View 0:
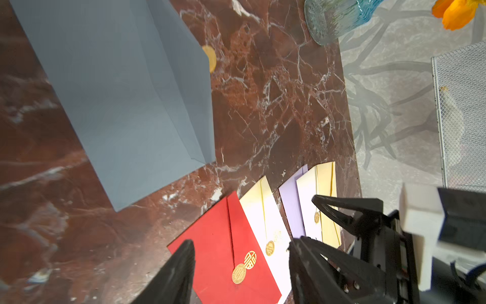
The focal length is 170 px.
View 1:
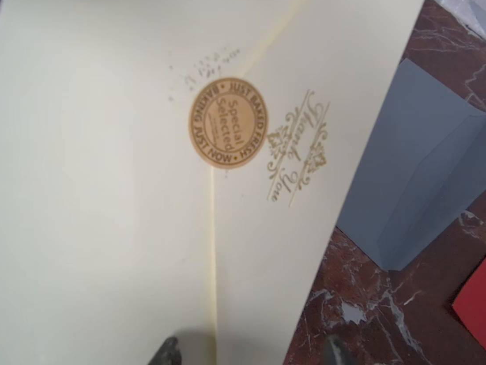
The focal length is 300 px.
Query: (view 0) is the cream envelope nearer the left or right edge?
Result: Right.
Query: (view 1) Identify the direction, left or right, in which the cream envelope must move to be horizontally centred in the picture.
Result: Right.
